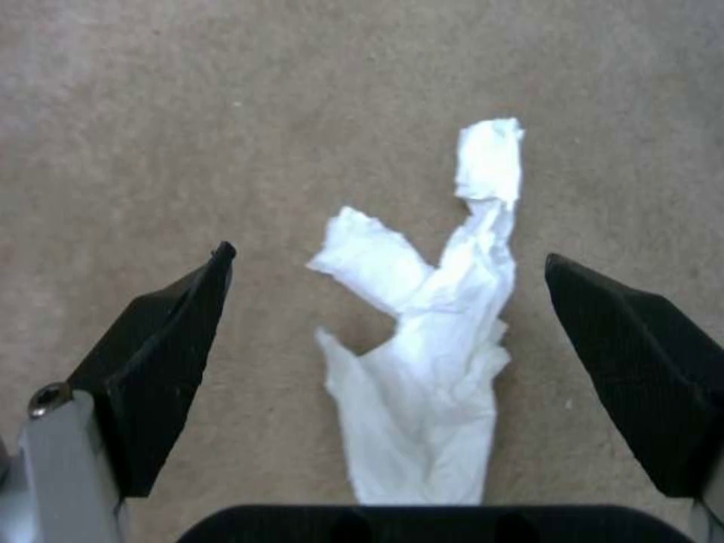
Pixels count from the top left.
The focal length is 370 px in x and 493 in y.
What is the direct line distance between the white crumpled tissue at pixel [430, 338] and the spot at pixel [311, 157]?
13.1 cm
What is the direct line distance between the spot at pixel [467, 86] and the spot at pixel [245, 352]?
21.4 cm
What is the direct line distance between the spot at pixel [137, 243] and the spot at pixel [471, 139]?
22.2 cm
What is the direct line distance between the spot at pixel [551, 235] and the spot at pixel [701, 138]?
12.8 cm
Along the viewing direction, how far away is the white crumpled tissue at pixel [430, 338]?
19.5 cm
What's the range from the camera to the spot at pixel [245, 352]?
21.4 cm
